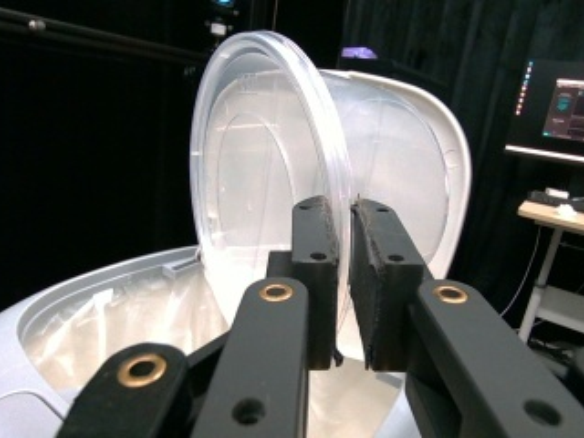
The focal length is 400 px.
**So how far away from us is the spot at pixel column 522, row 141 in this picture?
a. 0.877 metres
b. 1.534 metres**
b. 1.534 metres

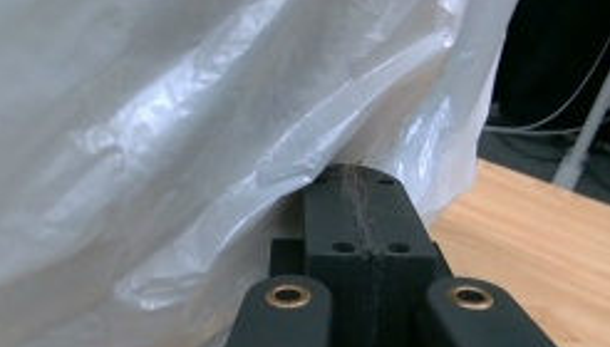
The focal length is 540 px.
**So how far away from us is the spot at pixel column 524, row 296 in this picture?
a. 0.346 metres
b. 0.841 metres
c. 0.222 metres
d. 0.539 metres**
a. 0.346 metres

